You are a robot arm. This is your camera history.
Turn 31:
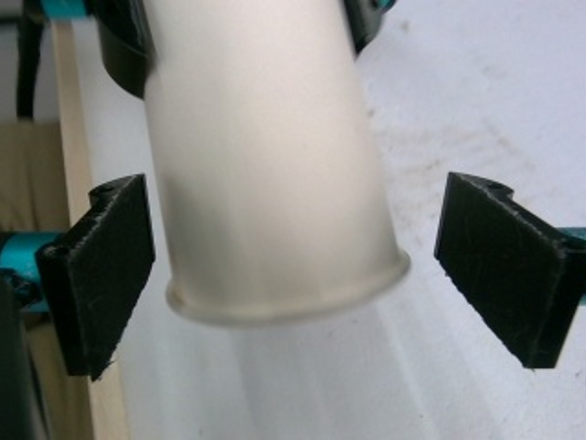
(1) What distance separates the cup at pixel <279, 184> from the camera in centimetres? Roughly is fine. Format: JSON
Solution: {"result_cm": 12}
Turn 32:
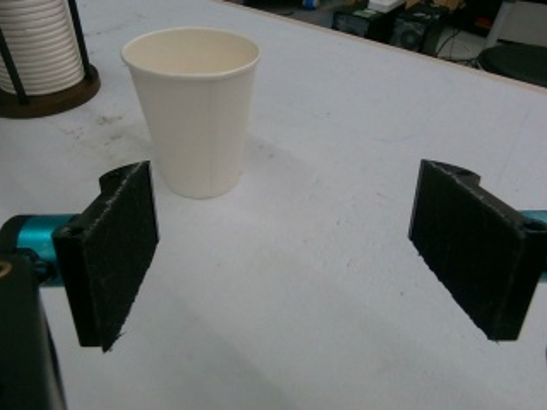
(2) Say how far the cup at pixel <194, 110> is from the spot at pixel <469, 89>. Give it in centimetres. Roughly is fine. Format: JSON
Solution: {"result_cm": 32}
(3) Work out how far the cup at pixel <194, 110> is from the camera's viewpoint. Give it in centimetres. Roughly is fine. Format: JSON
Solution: {"result_cm": 20}
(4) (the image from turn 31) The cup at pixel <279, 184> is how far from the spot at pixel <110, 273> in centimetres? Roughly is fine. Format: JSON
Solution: {"result_cm": 6}
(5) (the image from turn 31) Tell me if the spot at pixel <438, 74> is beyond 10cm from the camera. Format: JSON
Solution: {"result": true}
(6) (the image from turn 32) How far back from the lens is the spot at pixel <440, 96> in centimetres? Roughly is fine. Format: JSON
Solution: {"result_cm": 38}
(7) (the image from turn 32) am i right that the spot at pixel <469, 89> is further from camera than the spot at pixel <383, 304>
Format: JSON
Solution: {"result": true}
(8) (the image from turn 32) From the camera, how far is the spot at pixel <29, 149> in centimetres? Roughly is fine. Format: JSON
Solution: {"result_cm": 28}
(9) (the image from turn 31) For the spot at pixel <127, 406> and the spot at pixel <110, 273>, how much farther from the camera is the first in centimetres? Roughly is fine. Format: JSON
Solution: {"result_cm": 8}
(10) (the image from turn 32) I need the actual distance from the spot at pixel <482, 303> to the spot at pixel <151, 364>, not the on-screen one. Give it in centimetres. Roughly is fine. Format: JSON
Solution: {"result_cm": 14}
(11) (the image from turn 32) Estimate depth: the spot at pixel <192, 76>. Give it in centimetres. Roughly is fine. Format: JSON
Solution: {"result_cm": 18}
